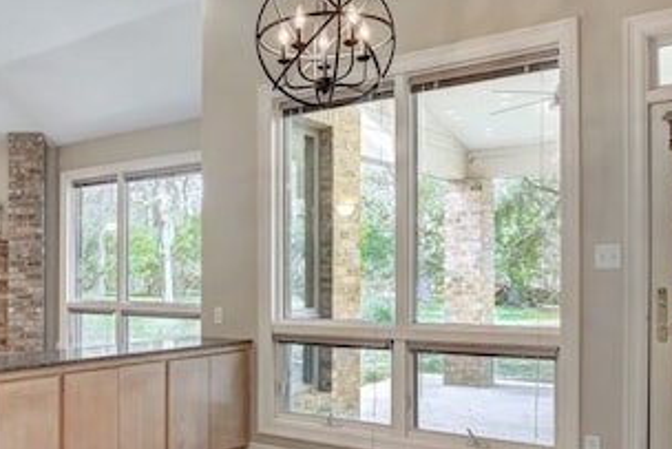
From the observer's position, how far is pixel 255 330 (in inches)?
191

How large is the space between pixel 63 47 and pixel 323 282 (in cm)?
375

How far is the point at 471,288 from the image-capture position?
4.24 metres

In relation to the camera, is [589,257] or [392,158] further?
[392,158]

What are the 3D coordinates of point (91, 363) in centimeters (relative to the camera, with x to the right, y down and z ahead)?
(-135, 77, 365)

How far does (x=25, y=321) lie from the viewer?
811cm

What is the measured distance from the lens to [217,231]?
505cm

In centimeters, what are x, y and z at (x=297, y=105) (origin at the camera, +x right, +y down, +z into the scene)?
(-28, -79, 479)

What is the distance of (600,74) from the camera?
12.8ft

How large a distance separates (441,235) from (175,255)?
4.13 metres

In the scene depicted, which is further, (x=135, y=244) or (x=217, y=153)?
(x=135, y=244)

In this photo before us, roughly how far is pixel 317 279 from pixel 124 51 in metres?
3.23

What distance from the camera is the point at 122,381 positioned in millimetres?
3865

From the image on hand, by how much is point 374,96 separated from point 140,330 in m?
4.58

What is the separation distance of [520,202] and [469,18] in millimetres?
1092

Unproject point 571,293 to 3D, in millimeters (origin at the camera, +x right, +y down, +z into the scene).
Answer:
(1212, 374, 3851)

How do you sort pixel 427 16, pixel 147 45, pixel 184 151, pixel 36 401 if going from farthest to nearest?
1. pixel 184 151
2. pixel 147 45
3. pixel 427 16
4. pixel 36 401

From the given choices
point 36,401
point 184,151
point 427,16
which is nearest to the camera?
point 36,401

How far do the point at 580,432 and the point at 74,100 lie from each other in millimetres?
6102

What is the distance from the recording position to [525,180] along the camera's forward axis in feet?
13.7

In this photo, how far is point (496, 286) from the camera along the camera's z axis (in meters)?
4.18

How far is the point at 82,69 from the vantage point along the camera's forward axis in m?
6.91

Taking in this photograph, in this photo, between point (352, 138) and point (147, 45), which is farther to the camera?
point (147, 45)
